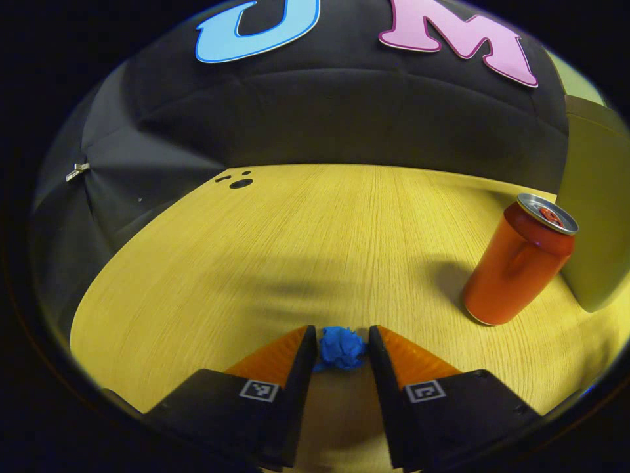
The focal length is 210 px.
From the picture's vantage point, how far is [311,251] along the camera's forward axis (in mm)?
229

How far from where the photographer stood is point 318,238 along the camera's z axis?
248 millimetres

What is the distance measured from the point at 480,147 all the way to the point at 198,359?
23.49 inches

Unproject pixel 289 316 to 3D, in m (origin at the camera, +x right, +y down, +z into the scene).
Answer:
(-0.022, 0.075, 0.162)

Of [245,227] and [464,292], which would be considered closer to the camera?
[464,292]

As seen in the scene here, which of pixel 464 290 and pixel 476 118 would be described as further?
pixel 476 118

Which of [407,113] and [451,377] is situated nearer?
[451,377]

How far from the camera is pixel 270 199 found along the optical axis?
1.149ft

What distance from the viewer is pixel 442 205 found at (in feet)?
0.95

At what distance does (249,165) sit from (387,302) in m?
0.53

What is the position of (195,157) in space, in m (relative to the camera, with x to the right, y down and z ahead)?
(-0.345, -0.251, 0.489)

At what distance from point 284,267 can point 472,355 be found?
0.20 metres

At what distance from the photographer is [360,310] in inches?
6.31

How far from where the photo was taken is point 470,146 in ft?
1.07

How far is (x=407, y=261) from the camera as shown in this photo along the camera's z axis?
0.20 meters

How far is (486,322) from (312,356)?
14.5cm

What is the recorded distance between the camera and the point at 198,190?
457mm
